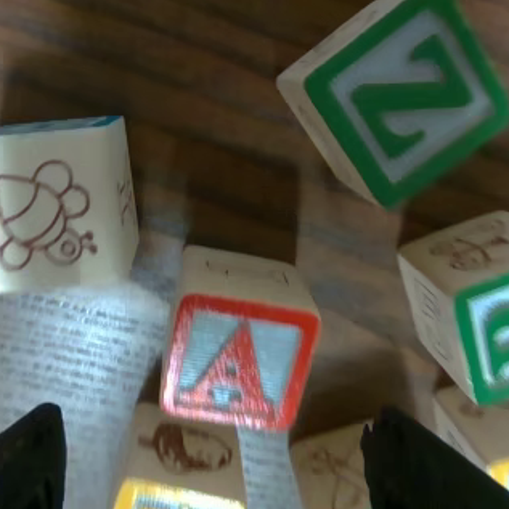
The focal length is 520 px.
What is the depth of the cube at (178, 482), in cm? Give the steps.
True span ≈ 3.0 cm
Edges: (120, 469), (245, 498)
Apparent span = √((245 − 120)² + (498 − 469)²) = 128 px
Depth = focal length × true span ÷ apparent span = 520 × 3.0 ÷ 128 = 12.2 cm
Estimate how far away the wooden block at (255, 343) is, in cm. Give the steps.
True span ≈ 2.8 cm
Edges: (174, 328), (310, 354)
Apparent span = √((310 − 174)² + (354 − 328)²) = 138 px
Depth = focal length × true span ÷ apparent span = 520 × 2.8 ÷ 138 = 10.6 cm
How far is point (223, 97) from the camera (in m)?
0.12
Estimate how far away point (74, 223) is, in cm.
9.7
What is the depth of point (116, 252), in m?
0.10
